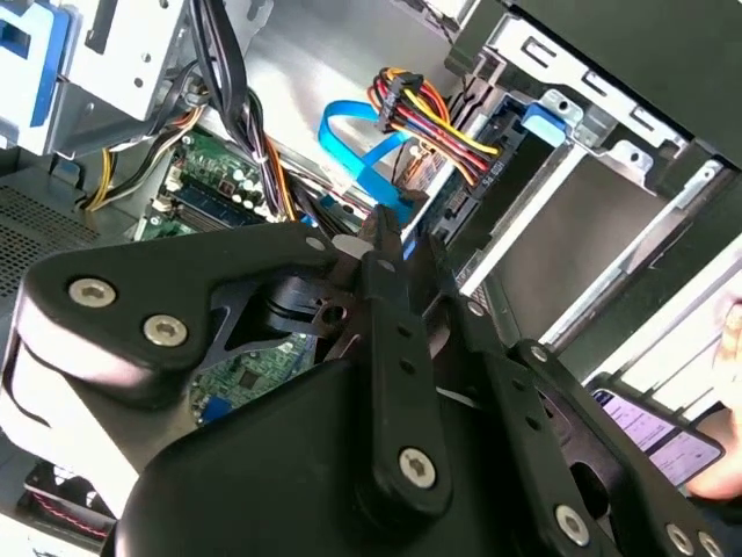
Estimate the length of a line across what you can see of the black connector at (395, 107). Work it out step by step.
Physical size ≈ 2.5 cm
Opposite edges: (383, 132), (412, 73)
Size in the image = √((412 - 383)² + (132 - 73)²) = 66 px
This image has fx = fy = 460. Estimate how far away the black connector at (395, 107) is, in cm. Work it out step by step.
Depth = focal length × physical size / size in the image = 460 × 2.5 / 66 = 17.4 cm
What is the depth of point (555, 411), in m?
0.111
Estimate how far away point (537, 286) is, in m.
0.282
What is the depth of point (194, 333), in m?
0.073
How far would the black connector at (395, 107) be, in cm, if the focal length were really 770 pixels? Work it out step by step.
Depth = focal length × physical size / size in the image = 770 × 2.5 / 66 = 29.2 cm
